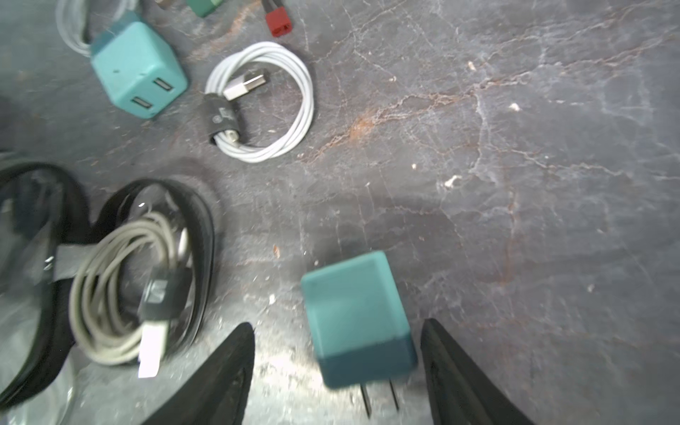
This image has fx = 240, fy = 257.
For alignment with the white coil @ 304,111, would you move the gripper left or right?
left
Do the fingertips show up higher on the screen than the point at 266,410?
yes
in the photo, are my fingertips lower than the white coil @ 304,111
yes
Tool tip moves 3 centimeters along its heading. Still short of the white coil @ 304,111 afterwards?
yes
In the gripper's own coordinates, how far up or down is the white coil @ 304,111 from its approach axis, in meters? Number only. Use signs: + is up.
0.073
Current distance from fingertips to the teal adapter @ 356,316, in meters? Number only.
0.012
